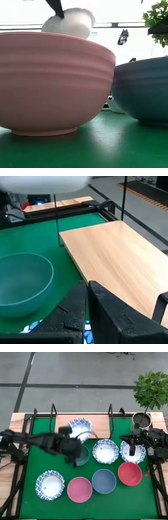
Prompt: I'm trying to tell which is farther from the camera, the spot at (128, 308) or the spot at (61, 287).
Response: the spot at (61, 287)

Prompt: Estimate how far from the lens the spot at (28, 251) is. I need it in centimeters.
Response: 56.0 centimeters

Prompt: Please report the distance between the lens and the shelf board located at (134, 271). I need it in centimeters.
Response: 41.5 centimeters

